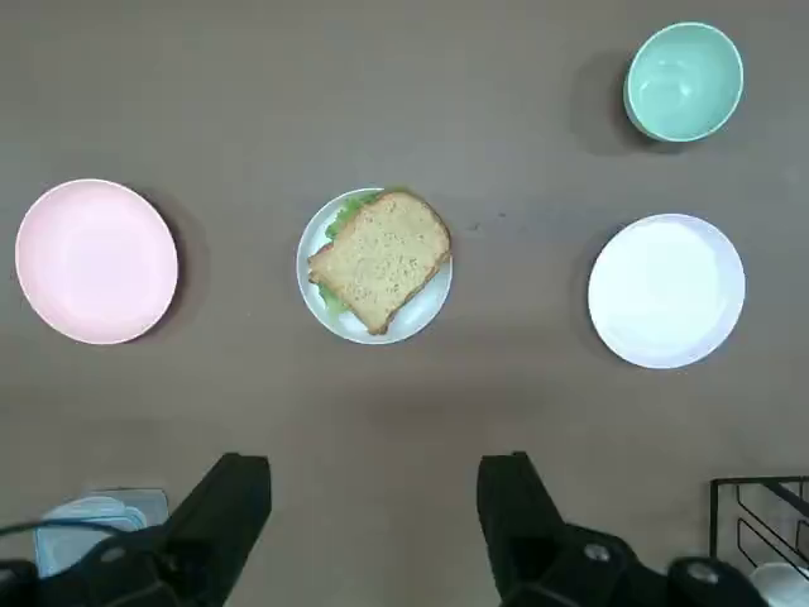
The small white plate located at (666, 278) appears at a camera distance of 0.587 m.
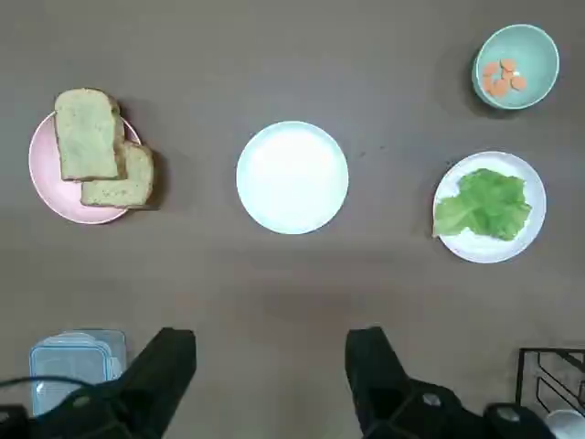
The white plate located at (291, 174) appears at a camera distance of 0.595 m.
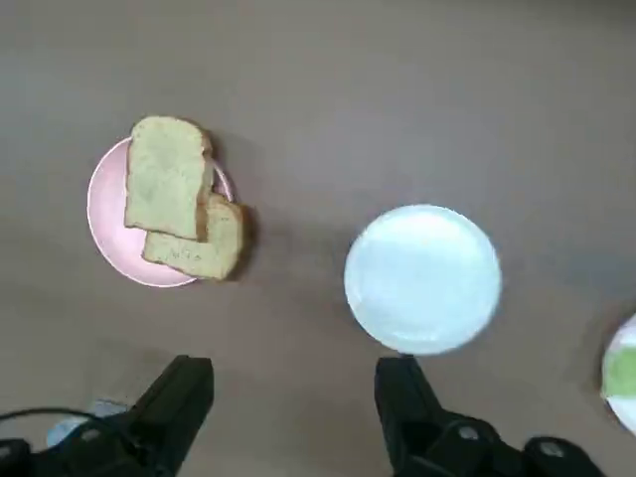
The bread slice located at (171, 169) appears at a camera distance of 0.461 m.
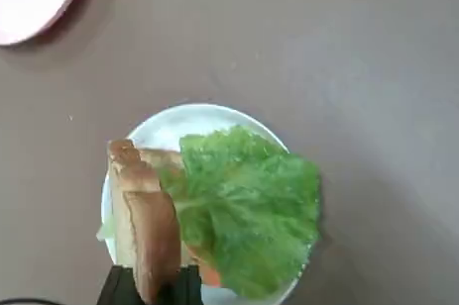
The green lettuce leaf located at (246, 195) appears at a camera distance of 0.273 m.
